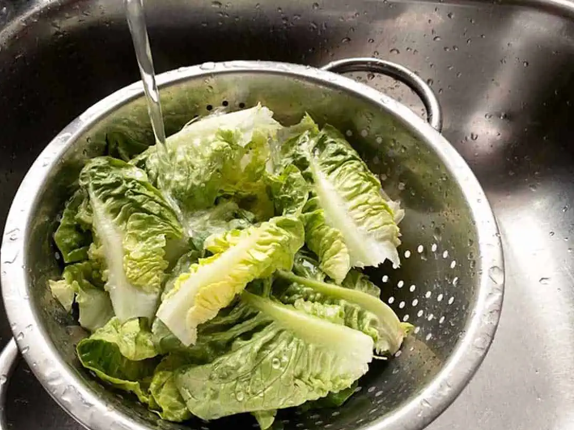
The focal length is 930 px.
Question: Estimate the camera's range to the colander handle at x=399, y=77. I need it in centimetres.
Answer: 54.1 centimetres

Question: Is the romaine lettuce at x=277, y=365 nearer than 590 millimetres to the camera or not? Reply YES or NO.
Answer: YES

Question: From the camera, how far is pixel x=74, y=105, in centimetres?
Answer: 60.3 centimetres

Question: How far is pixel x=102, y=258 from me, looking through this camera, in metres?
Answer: 0.462 metres

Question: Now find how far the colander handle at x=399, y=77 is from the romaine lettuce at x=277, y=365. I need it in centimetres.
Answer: 20.2 centimetres

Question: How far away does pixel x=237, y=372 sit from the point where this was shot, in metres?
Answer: 0.431 metres

